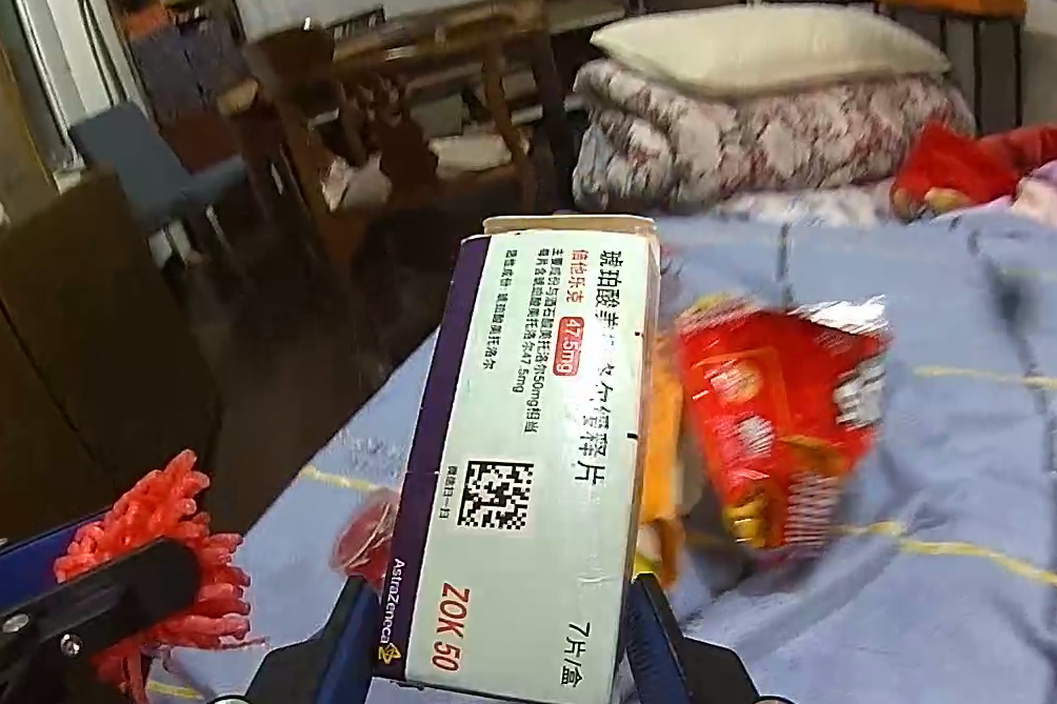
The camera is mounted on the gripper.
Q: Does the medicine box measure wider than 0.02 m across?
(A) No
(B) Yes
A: (B)
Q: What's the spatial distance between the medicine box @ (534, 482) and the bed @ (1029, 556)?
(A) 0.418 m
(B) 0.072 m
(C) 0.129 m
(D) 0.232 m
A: (D)
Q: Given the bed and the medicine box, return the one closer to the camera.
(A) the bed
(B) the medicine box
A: (B)
